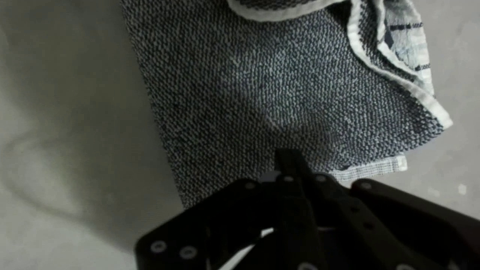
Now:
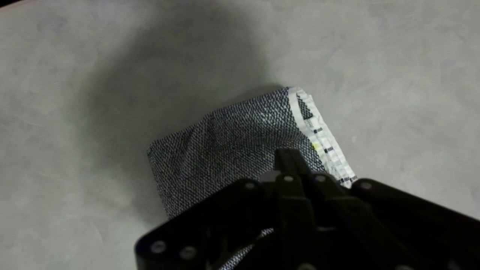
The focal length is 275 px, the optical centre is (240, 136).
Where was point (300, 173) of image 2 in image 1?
on the gripper
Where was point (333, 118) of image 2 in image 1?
out of view
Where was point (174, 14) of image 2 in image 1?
out of view
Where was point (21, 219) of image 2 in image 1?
out of view
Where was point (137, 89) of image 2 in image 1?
out of view
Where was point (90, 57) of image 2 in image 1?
out of view
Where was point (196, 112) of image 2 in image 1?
out of view
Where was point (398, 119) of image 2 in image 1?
out of view
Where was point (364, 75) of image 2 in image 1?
out of view
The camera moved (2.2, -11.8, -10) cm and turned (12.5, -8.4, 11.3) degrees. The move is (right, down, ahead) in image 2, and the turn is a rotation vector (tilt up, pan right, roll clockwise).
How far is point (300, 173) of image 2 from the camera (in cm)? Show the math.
Same point in image 1: it moves with the camera, so can't triangulate
Estimated depth ≈ 13.6 cm
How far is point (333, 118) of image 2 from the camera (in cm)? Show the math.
Same point in image 1: out of view, so can't triangulate
Estimated depth ≈ 35.7 cm
